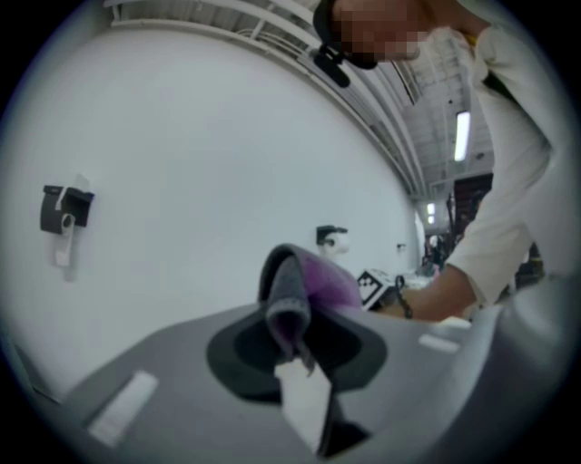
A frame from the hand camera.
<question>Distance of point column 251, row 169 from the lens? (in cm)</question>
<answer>Approximately 52.8 cm.</answer>
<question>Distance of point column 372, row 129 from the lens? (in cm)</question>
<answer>Approximately 146.5 cm.</answer>
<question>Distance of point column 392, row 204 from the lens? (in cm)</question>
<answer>Approximately 176.5 cm.</answer>
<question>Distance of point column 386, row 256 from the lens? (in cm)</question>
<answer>Approximately 138.1 cm.</answer>
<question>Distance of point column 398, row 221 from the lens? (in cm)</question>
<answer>Approximately 192.7 cm.</answer>
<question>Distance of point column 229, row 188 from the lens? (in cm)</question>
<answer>Approximately 47.2 cm.</answer>
